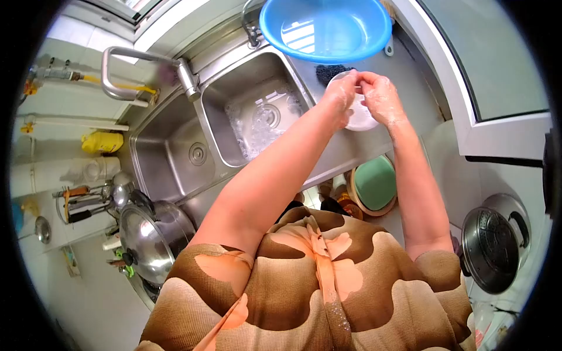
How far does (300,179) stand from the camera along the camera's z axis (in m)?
0.24

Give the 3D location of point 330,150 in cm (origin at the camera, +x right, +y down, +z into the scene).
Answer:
(13.2, -6.8, 51.6)

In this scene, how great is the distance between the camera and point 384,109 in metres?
0.23

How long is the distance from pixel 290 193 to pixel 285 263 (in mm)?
92

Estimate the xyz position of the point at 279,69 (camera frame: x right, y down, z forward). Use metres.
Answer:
(-0.021, -0.396, 0.600)

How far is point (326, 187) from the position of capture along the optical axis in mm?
1215

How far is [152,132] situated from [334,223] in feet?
3.72

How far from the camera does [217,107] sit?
59.2cm

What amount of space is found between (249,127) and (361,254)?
0.58 metres

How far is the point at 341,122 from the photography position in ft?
0.89

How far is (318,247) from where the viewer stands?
23.1cm

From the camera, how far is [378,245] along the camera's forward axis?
21.2cm

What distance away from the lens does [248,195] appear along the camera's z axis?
0.666ft

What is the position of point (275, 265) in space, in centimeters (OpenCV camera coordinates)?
(-1.0, 10.1, 18.1)

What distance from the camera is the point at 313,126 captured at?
0.23m
